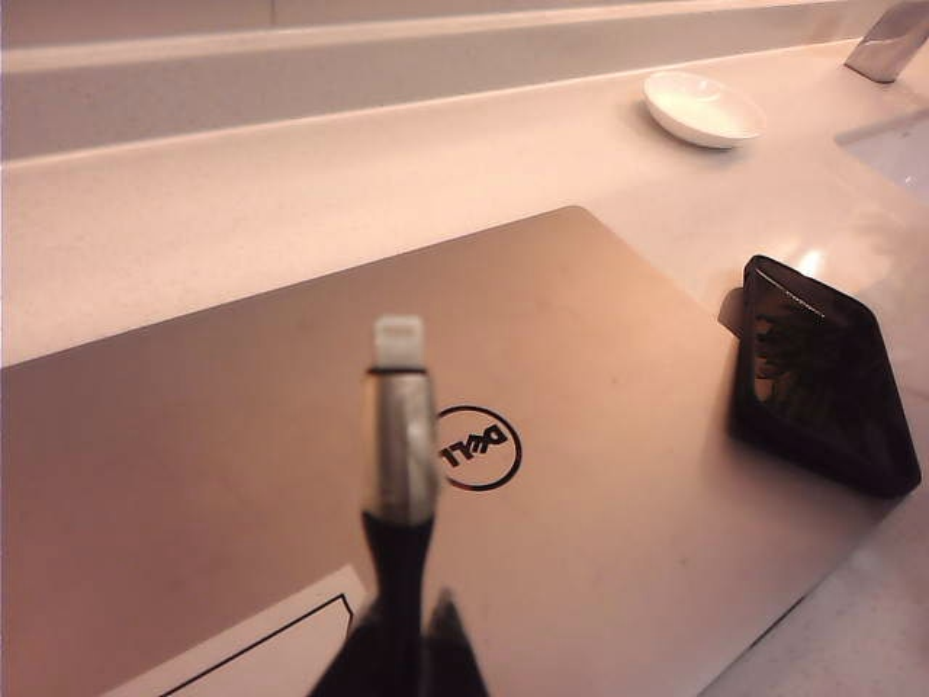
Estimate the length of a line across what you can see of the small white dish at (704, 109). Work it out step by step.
Physical size ≈ 9.9 cm
Opposite edges: (642, 91), (756, 129)
Size in pixels = √((756 − 642)² + (129 − 91)²) = 120 px
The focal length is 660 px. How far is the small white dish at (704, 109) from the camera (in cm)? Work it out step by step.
Distance from the camera = focal length × physical size ÷ size in pixels = 660 × 9.9 ÷ 120 = 54.5 cm
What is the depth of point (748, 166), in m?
0.519
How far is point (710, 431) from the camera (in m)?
0.291
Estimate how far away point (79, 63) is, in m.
0.343
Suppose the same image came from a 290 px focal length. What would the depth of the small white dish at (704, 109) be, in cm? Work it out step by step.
Distance from the camera = focal length × physical size ÷ size in pixels = 290 × 9.9 ÷ 120 = 23.9 cm
